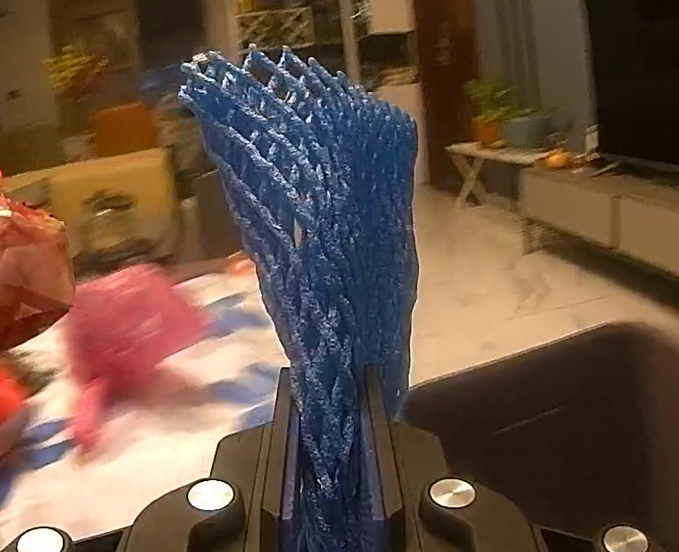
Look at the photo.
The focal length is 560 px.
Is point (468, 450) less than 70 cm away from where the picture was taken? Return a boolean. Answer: true
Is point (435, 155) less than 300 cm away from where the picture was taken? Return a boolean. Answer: false
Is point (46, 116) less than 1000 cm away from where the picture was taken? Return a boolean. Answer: true
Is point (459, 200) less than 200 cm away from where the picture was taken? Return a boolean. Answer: false
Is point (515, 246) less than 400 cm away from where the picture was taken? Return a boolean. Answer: true
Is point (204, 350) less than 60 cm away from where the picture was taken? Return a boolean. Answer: true
